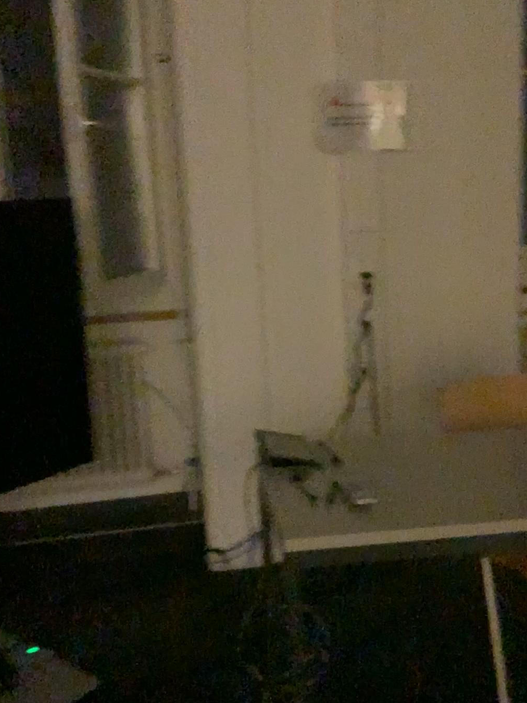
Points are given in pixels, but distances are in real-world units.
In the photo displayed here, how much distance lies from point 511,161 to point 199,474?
5.54 feet

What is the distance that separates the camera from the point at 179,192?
3.37 m

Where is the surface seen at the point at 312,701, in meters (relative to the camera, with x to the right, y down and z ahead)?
(0.14, 0.96, 2.34)

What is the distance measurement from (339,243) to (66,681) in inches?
65.4

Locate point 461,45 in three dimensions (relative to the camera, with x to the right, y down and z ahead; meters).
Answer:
(0.69, -1.08, 2.89)

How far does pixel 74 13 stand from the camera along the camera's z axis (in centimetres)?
286

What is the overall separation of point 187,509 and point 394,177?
63.3 inches

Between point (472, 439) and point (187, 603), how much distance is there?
4.04 ft

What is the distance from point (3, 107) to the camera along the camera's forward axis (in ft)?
10.4

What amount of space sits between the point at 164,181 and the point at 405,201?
3.26 feet

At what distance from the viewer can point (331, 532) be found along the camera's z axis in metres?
1.72

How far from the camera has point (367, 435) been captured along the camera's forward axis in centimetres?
249

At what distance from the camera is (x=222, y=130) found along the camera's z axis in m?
2.81

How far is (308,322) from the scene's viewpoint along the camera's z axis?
9.96ft

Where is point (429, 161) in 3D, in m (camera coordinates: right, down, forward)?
(0.59, -0.68, 2.97)

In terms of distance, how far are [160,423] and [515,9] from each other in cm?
212

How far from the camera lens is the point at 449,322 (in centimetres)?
309

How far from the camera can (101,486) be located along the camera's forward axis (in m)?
3.49
